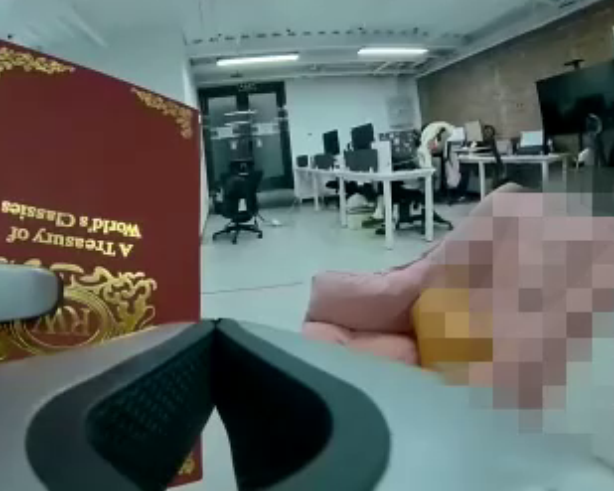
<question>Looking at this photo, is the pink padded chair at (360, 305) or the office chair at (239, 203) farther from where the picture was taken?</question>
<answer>The office chair</answer>
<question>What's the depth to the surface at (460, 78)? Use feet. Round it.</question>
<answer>Around 16 feet</answer>
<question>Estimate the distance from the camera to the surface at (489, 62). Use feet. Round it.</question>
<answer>Around 14 feet</answer>
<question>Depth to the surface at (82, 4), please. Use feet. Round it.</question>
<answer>Around 6 feet</answer>
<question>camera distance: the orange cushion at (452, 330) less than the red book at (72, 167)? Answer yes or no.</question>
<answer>No</answer>
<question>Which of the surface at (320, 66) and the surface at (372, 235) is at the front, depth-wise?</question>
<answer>The surface at (372, 235)</answer>
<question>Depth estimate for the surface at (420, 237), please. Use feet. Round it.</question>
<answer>Around 11 feet</answer>
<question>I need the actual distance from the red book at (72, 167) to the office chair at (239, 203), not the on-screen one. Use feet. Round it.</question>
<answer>Around 11 feet</answer>
